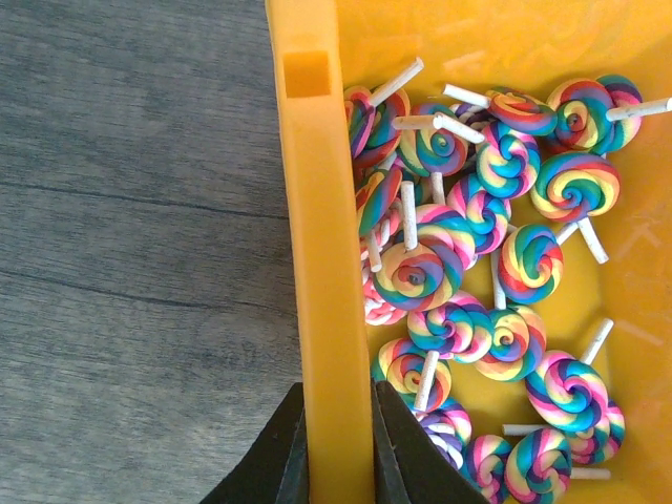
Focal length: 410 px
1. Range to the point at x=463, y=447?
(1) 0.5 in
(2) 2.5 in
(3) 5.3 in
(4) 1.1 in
3
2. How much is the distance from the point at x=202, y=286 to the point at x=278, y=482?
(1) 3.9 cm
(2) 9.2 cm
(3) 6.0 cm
2
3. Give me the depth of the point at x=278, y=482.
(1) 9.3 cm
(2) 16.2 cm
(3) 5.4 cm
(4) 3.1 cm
3
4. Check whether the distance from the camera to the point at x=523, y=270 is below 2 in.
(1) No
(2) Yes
1
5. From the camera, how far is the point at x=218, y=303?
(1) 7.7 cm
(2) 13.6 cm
2
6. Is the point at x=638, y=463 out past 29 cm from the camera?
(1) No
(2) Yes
1
